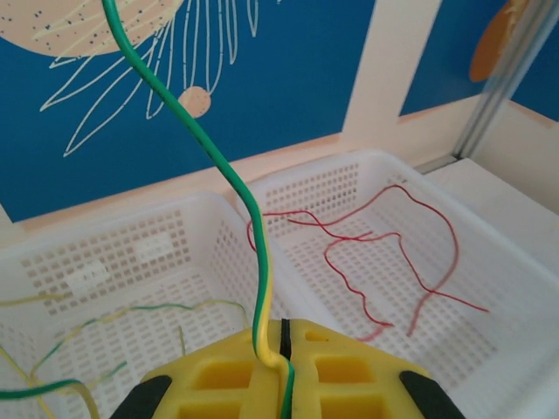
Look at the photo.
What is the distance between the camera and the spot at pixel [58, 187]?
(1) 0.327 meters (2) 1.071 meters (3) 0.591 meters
1
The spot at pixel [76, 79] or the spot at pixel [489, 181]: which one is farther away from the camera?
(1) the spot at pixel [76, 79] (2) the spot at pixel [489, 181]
2
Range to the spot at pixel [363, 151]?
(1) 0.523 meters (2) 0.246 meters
1
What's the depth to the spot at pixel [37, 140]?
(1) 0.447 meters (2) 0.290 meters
2
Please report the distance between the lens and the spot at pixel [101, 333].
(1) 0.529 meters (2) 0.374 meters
2
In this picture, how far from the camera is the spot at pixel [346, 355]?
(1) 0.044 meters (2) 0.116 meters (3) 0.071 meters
3
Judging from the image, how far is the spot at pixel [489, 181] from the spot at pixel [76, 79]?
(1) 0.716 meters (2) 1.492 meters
1
